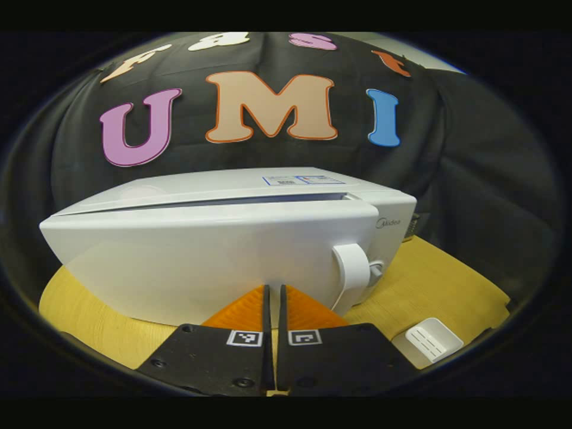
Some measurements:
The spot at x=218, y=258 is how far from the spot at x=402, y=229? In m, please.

roughly 0.185 m

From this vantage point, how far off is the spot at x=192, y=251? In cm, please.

roughly 11.6 cm

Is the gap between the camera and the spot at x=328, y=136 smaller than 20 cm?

no

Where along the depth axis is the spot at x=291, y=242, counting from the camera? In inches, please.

roughly 5.0 in

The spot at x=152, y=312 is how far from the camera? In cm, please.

roughly 15.1 cm

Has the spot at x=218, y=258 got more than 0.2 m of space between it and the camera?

no

